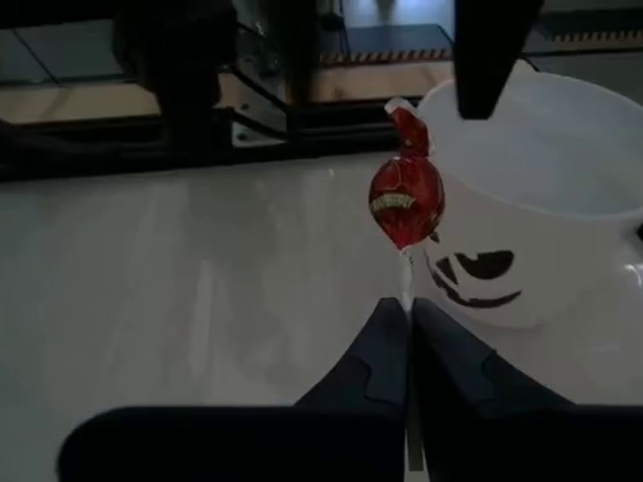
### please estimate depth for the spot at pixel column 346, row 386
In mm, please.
About 63 millimetres.

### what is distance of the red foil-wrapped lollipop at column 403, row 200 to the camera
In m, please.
About 0.111 metres.

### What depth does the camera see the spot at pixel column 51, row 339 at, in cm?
About 30.2 centimetres.

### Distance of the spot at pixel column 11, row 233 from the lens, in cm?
About 37.9 centimetres.

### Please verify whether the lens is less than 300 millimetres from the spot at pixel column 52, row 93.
No.

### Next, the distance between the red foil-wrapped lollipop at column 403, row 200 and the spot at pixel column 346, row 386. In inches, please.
About 2.4 inches.

